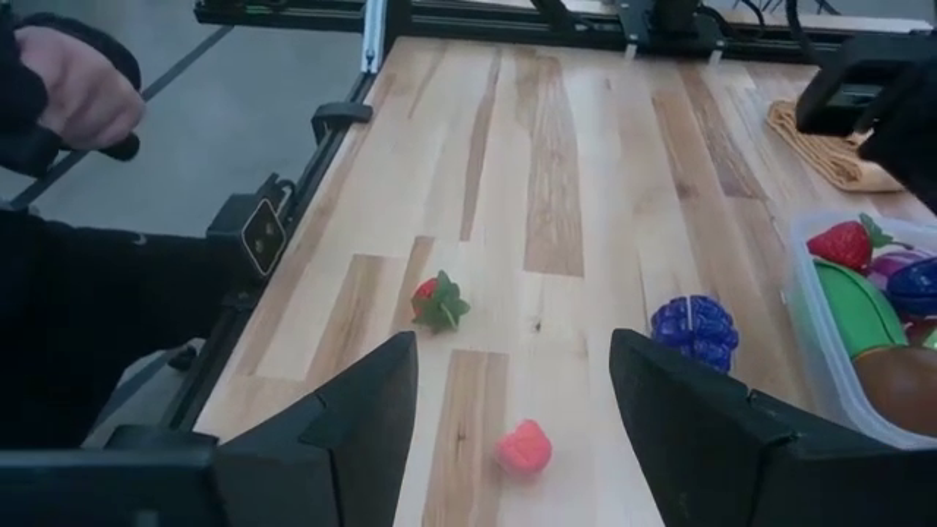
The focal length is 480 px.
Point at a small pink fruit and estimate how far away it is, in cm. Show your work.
Location: (524, 448)
Opposite edges: (504, 468), (545, 434)
Span in pixels = sqrt((545 - 504)^2 + (468 - 434)^2) = 53 px
Actual span ≈ 2.7 cm
Depth = focal length * actual span / span in pixels = 480 * 2.7 / 53 = 24.5 cm
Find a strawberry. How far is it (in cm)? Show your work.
Location: (844, 246)
Opposite edges: (830, 260), (871, 221)
Span in pixels = sqrt((871 - 830)^2 + (260 - 221)^2) = 57 px
Actual span ≈ 3.6 cm
Depth = focal length * actual span / span in pixels = 480 * 3.6 / 57 = 30.3 cm
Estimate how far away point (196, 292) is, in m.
0.68
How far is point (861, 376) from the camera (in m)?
0.26
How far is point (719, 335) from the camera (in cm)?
27.7
